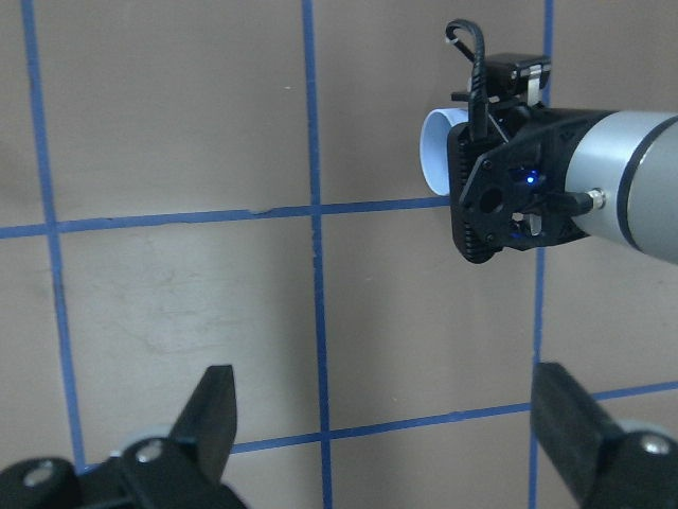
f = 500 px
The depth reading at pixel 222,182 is 46 centimeters.
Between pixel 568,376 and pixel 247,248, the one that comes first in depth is pixel 568,376.
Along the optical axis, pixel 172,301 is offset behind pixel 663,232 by 25 centimeters.
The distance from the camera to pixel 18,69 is 42 centimeters.
